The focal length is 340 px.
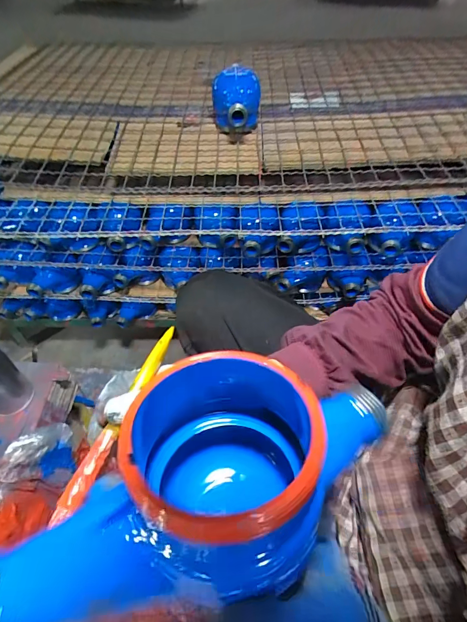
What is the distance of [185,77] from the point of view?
84.4 centimetres

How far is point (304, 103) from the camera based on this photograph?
0.73m

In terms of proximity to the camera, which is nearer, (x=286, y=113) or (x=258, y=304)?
(x=258, y=304)

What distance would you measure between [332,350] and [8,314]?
0.75 m

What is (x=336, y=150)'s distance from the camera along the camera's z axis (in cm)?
60.2

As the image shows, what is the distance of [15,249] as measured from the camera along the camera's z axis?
0.71m

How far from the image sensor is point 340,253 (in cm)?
69.8

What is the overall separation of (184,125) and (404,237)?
0.47 m

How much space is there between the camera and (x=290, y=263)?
27.85 inches

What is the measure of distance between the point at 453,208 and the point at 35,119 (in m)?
0.81

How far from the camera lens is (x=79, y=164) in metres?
0.58

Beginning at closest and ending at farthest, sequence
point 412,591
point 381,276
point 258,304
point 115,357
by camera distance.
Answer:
point 412,591, point 258,304, point 381,276, point 115,357

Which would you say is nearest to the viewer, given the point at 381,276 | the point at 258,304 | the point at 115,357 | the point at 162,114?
the point at 258,304

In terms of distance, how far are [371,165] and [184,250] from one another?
0.39 meters

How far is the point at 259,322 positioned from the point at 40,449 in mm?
359

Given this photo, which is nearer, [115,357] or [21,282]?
[21,282]

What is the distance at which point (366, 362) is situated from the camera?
342 mm

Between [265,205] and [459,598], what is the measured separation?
591 mm

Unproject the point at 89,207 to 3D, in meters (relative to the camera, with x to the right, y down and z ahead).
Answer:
(-0.273, -0.196, 0.651)

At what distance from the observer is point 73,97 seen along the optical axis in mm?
719

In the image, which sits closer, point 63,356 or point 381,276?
point 381,276

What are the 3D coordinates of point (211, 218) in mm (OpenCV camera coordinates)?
(-42, -175, 646)

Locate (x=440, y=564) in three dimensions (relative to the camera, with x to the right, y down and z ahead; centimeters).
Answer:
(17.0, 20.8, 28.2)
